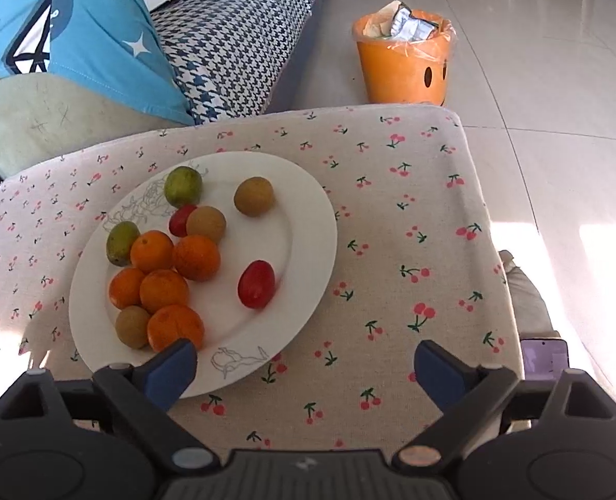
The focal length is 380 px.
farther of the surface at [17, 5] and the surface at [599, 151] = The surface at [599, 151].
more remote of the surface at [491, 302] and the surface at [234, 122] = The surface at [234, 122].
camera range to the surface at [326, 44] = 44.4 inches.
